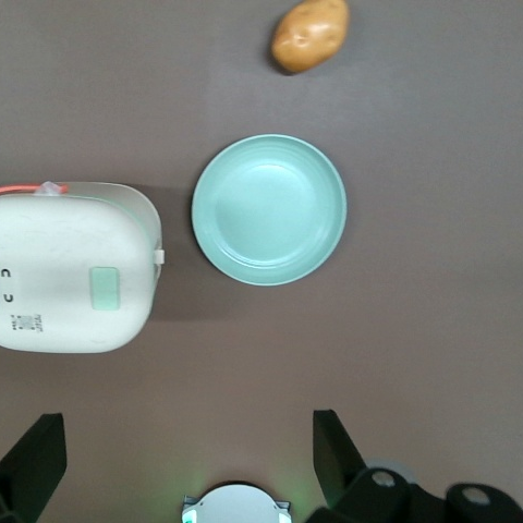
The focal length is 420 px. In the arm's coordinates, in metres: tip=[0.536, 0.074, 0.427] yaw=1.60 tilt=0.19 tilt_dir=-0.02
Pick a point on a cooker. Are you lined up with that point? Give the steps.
Cooker: at (57, 281)
Where the gripper would land: (215, 203)
Error right in the image ≈ -0.148 m
Error up in the image ≈ -0.040 m
Image right, in the arm's axes = (cos(yaw), sin(yaw)) = (cos(1.60), sin(1.60)) = (-0.029, 1.000)
Image up, in the arm's axes = (-sin(yaw), cos(yaw)) = (-1.000, -0.029)
Move = error right × image right + error up × image up = -0.148 × (-0.029, 1.000) + (-0.040) × (-1.000, -0.029) = (0.044, -0.147) m
Target = tip + move = (0.536, 0.074) + (0.044, -0.147) = (0.580, -0.073) m
Length of the move = √(0.044² + (-0.147)²) = 0.153 m
Lined up (within 0.02 m)? 0.153 ≥ 0.02, so no
